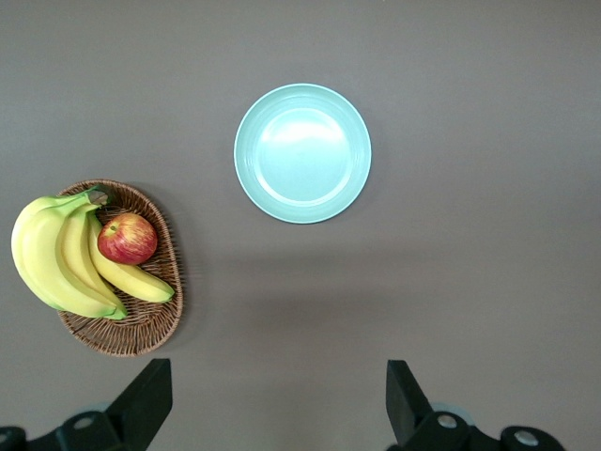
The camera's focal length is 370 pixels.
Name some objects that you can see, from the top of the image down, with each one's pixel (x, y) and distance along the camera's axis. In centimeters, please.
turquoise plate: [302, 151], 54.0 cm
yellow banana bunch: [48, 235], 46.3 cm
red apple: [128, 239], 49.9 cm
brown wicker basket: [146, 326], 57.9 cm

